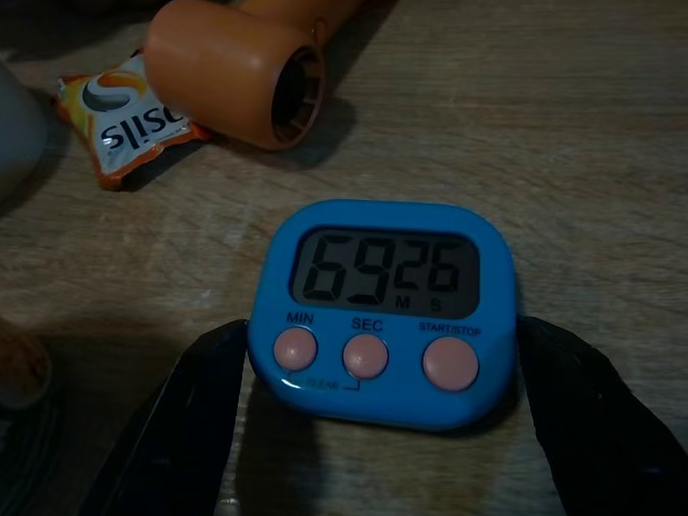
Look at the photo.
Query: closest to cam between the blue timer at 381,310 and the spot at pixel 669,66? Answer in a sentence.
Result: Out of the blue timer at 381,310 and the spot at pixel 669,66, closest to the camera is the blue timer at 381,310.
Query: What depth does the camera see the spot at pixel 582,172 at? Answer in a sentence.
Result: The distance from the camera to the spot at pixel 582,172 is 0.15 m.
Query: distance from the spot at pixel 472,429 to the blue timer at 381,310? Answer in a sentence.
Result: A string stretched from the spot at pixel 472,429 to the blue timer at 381,310 would measure 0.04 m.
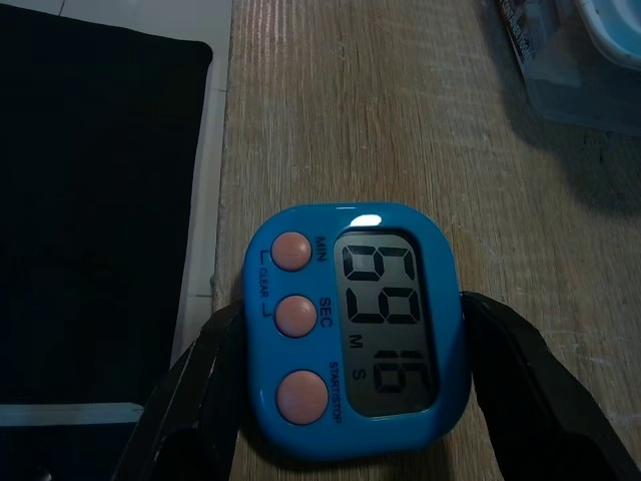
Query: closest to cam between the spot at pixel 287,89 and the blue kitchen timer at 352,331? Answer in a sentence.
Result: Out of the spot at pixel 287,89 and the blue kitchen timer at 352,331, closest to the camera is the blue kitchen timer at 352,331.
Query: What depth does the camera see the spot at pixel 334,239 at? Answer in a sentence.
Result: The distance from the camera to the spot at pixel 334,239 is 0.10 m.
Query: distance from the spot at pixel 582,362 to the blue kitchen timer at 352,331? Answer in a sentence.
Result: A string stretched from the spot at pixel 582,362 to the blue kitchen timer at 352,331 would measure 0.09 m.
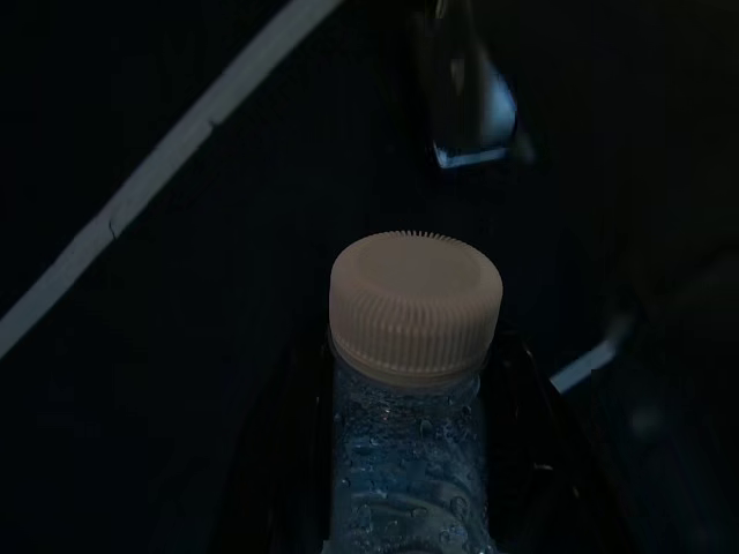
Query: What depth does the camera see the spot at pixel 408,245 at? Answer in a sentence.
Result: The distance from the camera to the spot at pixel 408,245 is 0.09 m.
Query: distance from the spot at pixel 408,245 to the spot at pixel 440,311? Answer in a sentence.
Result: A string stretched from the spot at pixel 408,245 to the spot at pixel 440,311 would measure 0.02 m.
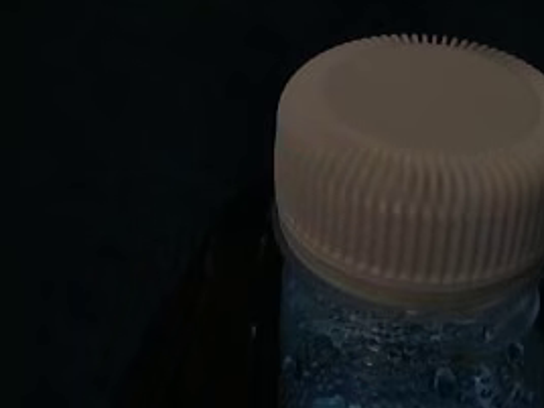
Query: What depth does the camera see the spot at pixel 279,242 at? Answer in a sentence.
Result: The distance from the camera to the spot at pixel 279,242 is 0.08 m.
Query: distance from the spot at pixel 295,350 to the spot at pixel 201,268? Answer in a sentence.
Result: A string stretched from the spot at pixel 295,350 to the spot at pixel 201,268 would measure 0.01 m.
